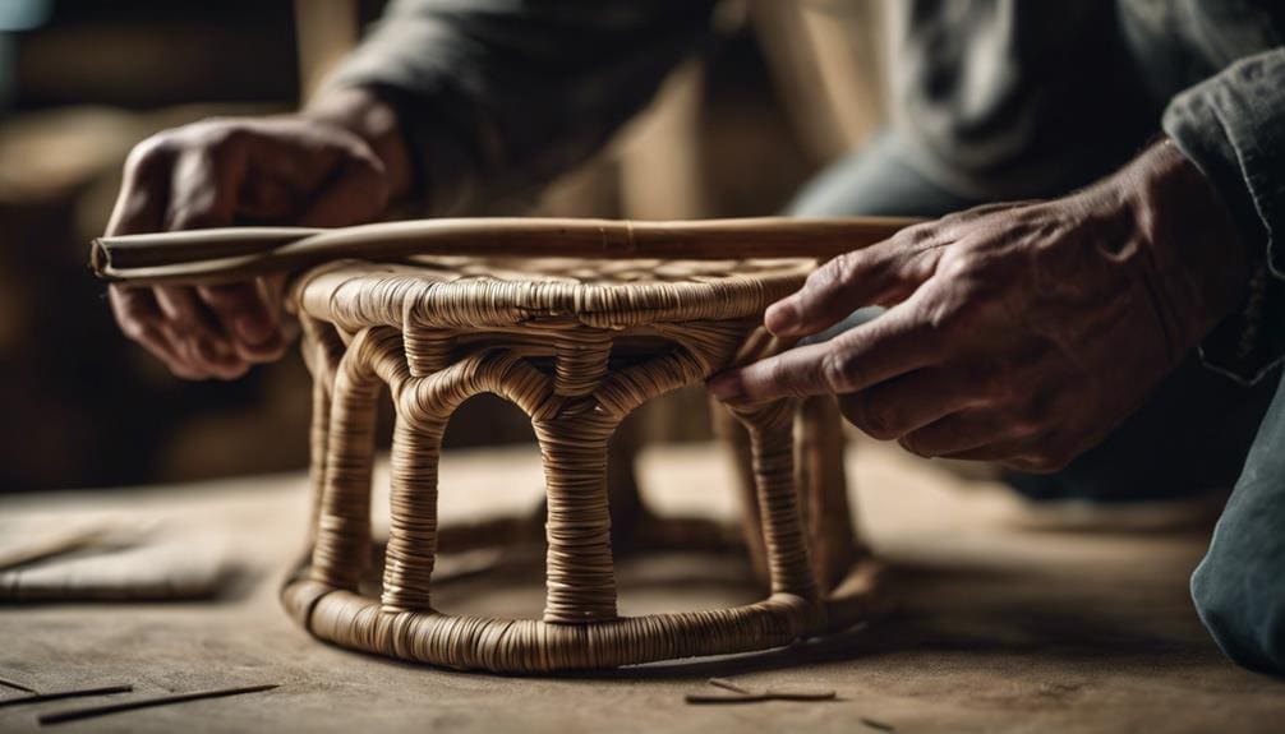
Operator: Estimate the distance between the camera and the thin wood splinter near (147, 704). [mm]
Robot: about 640 millimeters
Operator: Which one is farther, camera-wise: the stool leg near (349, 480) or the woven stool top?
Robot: the stool leg
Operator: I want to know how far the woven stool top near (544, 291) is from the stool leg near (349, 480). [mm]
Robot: about 140 millimeters
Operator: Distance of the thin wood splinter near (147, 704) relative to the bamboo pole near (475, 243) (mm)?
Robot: about 193 millimeters
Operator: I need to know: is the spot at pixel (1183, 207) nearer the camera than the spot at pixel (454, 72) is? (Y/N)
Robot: Y
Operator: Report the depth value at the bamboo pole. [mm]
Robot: about 676 millimeters
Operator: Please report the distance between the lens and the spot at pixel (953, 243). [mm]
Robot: about 649 millimeters
